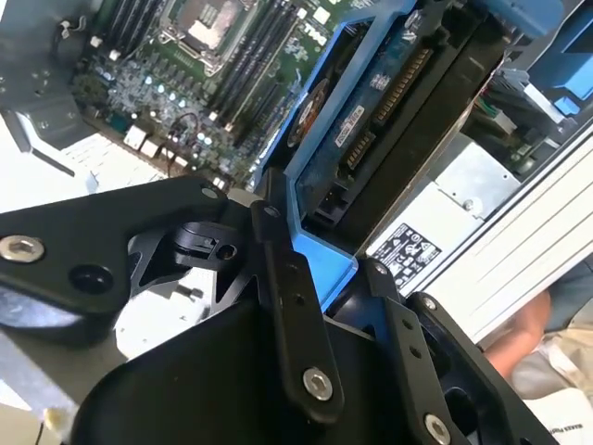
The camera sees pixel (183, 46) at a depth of 0.38 m.
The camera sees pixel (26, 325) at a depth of 0.06 m.
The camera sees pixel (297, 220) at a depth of 0.13 m.
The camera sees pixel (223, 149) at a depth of 0.43 m.
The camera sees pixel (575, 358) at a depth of 0.84 m.
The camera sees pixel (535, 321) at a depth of 0.84 m.
